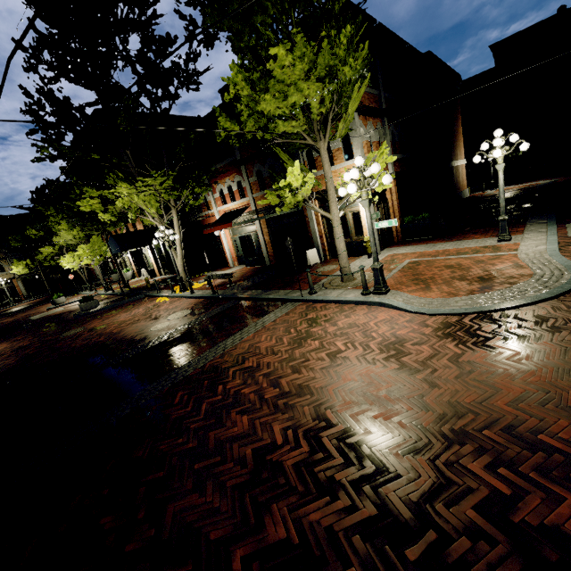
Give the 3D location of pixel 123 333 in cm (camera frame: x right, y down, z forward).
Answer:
(-635, 187, 1120)

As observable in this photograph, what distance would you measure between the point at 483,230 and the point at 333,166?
720 centimetres

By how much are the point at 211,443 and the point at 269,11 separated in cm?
969

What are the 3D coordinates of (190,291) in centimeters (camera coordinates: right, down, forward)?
(-489, 30, 1470)

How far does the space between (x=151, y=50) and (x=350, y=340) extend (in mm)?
14106

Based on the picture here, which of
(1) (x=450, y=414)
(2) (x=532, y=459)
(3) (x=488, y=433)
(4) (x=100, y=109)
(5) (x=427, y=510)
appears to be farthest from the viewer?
(4) (x=100, y=109)

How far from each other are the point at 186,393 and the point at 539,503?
17.3 ft

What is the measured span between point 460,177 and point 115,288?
32703mm

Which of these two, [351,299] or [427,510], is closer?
[427,510]

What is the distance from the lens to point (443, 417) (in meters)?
3.66

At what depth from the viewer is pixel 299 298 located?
946 centimetres

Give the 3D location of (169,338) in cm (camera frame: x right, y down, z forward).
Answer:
(-376, 171, 922)

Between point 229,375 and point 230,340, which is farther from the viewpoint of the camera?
point 230,340

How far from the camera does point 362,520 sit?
8.95ft

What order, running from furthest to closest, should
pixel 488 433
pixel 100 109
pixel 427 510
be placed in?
pixel 100 109 → pixel 488 433 → pixel 427 510

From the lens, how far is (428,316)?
6395mm

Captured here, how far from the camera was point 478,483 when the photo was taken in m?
2.80

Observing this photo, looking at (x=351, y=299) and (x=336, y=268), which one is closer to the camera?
(x=351, y=299)

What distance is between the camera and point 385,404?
411 centimetres

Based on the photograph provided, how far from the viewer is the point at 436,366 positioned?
183 inches

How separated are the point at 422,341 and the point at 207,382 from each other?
4368 millimetres

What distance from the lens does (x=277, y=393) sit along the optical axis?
498 centimetres

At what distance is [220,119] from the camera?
7586 millimetres
